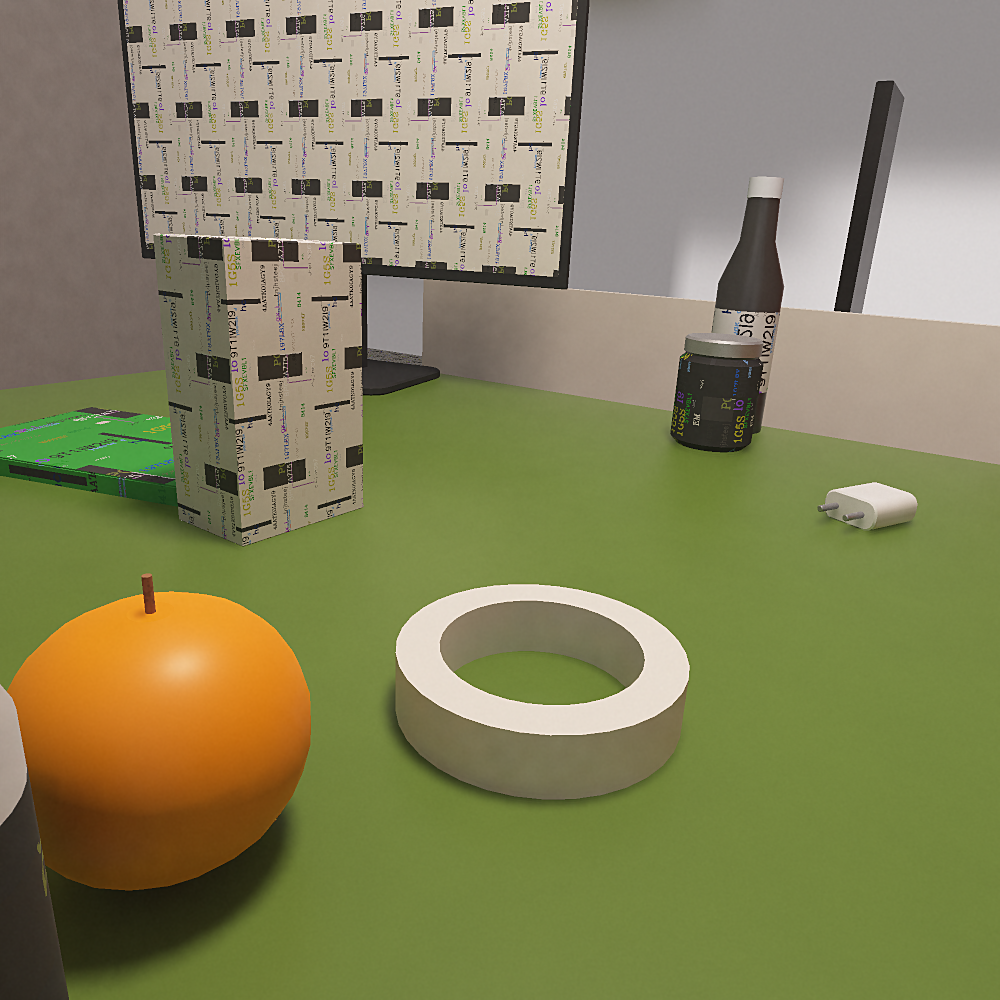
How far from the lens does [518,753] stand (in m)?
0.24

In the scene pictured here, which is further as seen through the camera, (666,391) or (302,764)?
(666,391)

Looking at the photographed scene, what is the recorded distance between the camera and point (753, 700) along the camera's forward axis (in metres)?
0.30

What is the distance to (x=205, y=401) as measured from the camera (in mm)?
407

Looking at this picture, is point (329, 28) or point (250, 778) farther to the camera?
point (329, 28)

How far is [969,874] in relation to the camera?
0.22m

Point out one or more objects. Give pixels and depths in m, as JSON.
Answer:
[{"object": "jar", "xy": [717, 392], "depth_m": 0.647}]

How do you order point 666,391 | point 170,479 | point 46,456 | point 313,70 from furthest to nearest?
point 666,391
point 313,70
point 46,456
point 170,479

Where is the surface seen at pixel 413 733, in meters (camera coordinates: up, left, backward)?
(-0.080, 0.030, -0.261)

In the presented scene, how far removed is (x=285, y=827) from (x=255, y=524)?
0.740 feet

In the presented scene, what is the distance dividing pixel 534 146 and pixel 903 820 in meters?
0.69

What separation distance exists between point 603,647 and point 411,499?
0.748ft

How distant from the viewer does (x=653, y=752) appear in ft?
0.83

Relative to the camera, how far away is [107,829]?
17.0 cm

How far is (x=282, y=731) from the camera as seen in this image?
194mm

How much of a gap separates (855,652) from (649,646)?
4.56 inches

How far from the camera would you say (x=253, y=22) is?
2.738ft

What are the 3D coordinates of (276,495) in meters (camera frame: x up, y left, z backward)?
(0.003, 0.125, -0.429)
